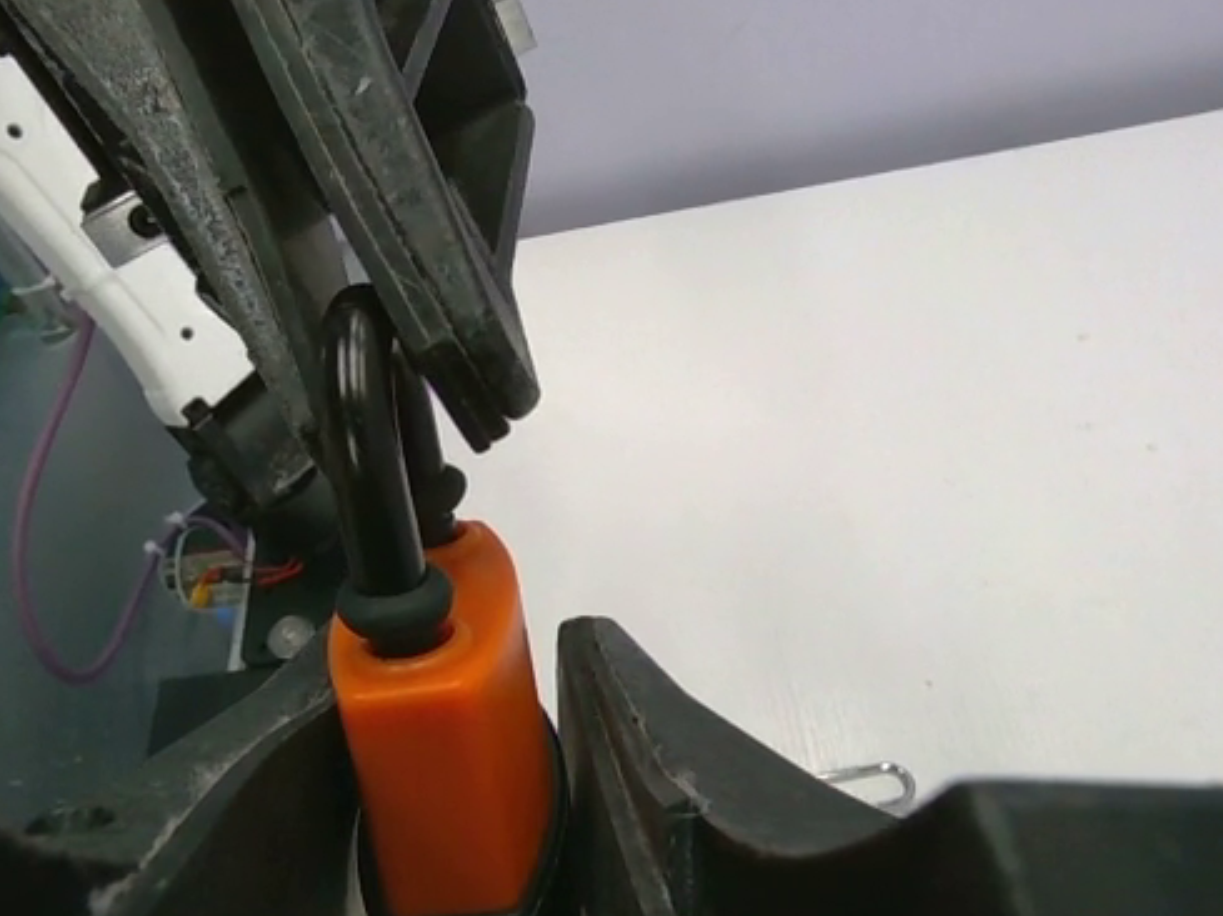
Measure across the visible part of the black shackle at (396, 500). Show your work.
Actual span ≈ 3.3 cm
Edges: (379, 301), (410, 653)
Apparent span = √((410 − 379)² + (653 − 301)²) = 353 px
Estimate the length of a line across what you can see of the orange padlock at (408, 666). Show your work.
Actual span ≈ 1.9 cm
Edges: (334, 678), (529, 649)
Apparent span = √((529 − 334)² + (678 − 649)²) = 197 px
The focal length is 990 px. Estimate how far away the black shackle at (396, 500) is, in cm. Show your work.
Depth = focal length × actual span ÷ apparent span = 990 × 3.3 ÷ 353 = 9.3 cm
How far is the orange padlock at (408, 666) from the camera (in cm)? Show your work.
Depth = focal length × actual span ÷ apparent span = 990 × 1.9 ÷ 197 = 9.5 cm
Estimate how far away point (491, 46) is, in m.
0.143
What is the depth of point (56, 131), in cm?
45.0
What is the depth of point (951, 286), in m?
0.654
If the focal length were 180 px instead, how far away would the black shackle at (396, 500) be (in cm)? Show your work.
Depth = focal length × actual span ÷ apparent span = 180 × 3.3 ÷ 353 = 1.7 cm
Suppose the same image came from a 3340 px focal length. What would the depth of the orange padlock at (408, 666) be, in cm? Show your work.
Depth = focal length × actual span ÷ apparent span = 3340 × 1.9 ÷ 197 = 32.2 cm
